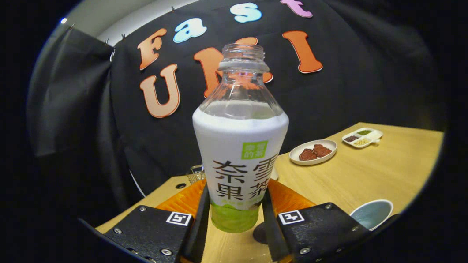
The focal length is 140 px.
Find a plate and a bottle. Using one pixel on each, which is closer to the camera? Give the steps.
Plate: pixel (329, 144), depth ≈ 48.8 cm
Bottle: pixel (241, 119), depth ≈ 7.0 cm
Compare the depths: 7.0 < 48.8
Closer: bottle
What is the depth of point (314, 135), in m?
0.653
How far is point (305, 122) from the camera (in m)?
0.654
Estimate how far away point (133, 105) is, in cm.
75.7
